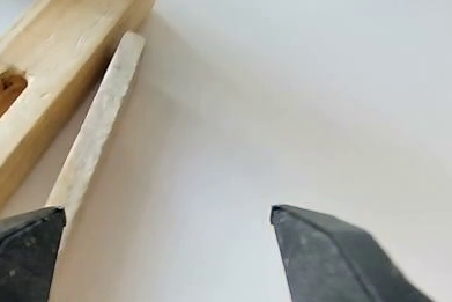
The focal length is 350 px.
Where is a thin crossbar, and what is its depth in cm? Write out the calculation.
Location: (93, 134)
Opposite edges: (78, 133), (106, 144)
Size in pixels = √((106 - 78)² + (144 - 133)²) = 30 px
Physical size ≈ 1.1 cm
Distance = focal length × physical size / size in pixels = 350 × 1.1 / 30 = 12.8 cm
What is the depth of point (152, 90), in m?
0.169
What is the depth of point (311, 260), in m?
0.077
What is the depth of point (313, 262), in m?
0.076
